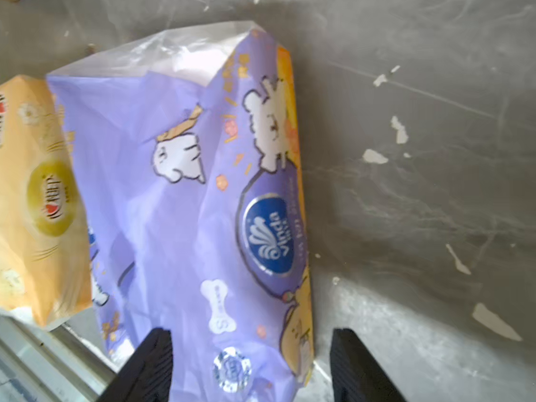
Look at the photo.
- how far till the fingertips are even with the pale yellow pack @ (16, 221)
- 0.070 metres more.
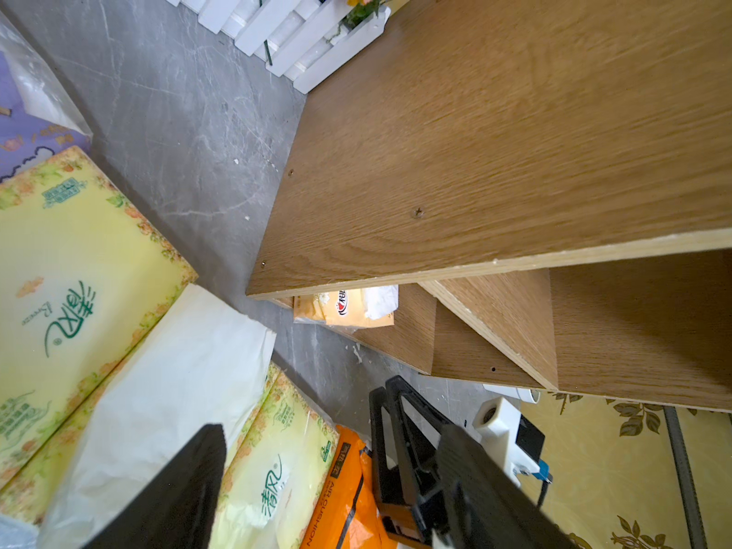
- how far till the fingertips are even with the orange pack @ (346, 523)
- 0.063 metres more.
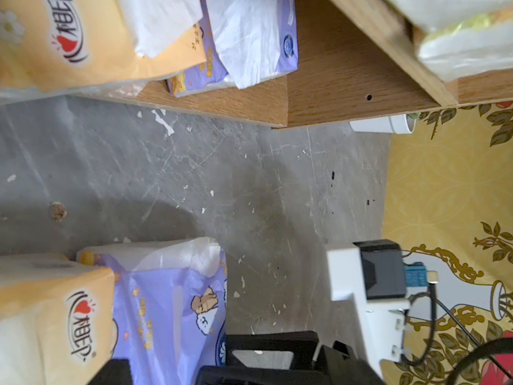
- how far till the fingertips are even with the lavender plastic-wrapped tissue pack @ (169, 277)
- 0.091 metres more.
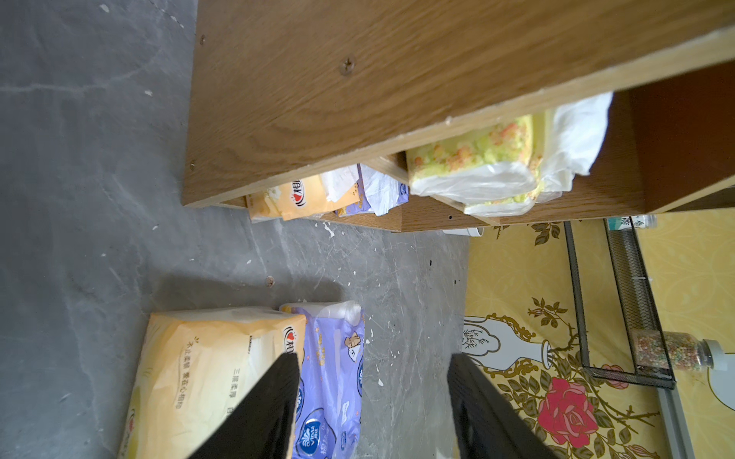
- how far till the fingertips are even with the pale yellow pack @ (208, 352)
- 0.045 metres more.
